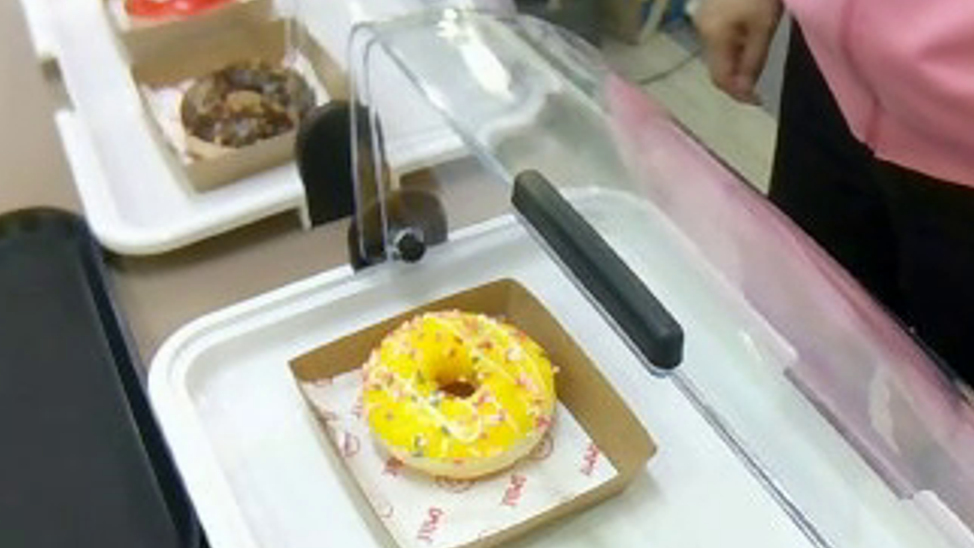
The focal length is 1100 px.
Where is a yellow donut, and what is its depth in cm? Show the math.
Position in the image: (458, 389)
Endpoints: (364, 395), (555, 395)
Apparent span = 555 − 364 = 191 px
Physical span ≈ 9.2 cm
Distance = focal length × physical span / apparent span = 1100 × 9.2 / 191 = 53.0 cm
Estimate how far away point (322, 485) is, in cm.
51.3
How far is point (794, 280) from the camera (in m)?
0.413
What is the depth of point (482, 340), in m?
0.538
